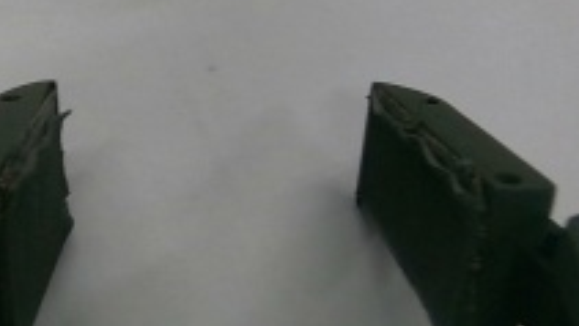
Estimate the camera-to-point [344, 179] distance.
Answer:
13.2 cm
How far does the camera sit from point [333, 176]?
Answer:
13.2 cm
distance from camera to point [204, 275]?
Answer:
11.9 cm
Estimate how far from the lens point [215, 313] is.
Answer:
11.6 cm
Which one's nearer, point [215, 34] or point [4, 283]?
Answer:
point [4, 283]
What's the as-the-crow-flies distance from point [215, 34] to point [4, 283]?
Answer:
8.8 cm
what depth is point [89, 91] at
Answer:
12.9 cm
